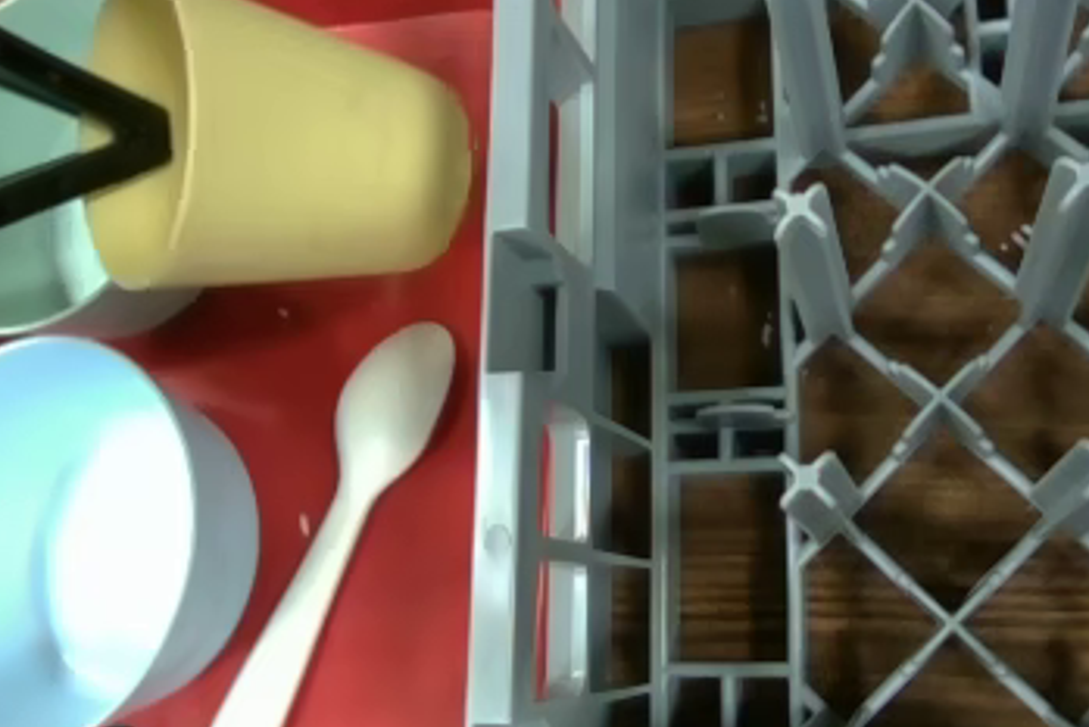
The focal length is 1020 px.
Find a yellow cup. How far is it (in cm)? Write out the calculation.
Location: (313, 182)
Endpoints: (279, 14), (279, 279)
Size in the image = 279 - 14 = 265 px
True size ~ 6.7 cm
Depth = focal length * true size / size in the image = 1020 * 6.7 / 265 = 25.8 cm
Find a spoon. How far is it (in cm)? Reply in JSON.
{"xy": [394, 391], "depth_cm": 30.3}
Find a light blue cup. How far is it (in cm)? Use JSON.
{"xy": [63, 538], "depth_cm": 33.6}
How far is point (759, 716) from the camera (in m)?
0.26
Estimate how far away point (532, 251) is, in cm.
20.6
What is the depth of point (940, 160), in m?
0.27
